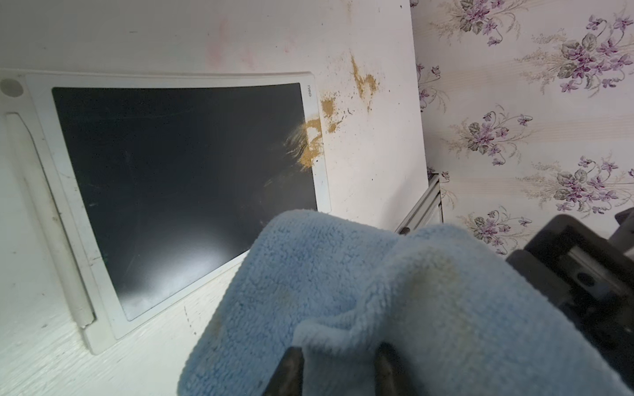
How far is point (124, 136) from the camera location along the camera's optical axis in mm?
205

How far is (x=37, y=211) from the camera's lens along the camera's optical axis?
177 millimetres

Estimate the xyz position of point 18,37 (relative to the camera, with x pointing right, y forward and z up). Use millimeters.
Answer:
(-154, 167, 78)

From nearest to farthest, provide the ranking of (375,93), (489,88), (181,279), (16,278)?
(16,278) → (181,279) → (375,93) → (489,88)

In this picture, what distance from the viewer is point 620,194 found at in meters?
0.519

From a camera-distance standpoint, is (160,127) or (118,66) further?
(160,127)

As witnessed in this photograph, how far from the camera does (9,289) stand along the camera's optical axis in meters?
0.172

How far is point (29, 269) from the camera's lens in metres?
0.176

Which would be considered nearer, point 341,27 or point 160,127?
point 160,127

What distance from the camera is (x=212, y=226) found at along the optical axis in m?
0.257

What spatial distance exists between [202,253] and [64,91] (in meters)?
0.132

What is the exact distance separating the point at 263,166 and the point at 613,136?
0.627 meters

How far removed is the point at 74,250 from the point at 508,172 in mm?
720

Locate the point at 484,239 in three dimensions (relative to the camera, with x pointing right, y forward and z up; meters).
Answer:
(0.426, 0.721, -0.099)

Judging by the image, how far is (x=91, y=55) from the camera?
0.190m

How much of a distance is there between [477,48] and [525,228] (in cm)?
39.2

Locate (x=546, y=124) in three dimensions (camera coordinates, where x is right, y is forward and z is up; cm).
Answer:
(45.6, 54.9, 13.6)

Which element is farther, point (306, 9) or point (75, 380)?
point (306, 9)

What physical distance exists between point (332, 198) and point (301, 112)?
11.1 cm

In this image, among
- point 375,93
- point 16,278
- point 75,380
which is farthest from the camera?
point 375,93

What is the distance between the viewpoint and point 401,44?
51.8 centimetres

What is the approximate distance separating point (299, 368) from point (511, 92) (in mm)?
667

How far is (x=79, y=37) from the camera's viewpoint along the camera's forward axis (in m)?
0.185
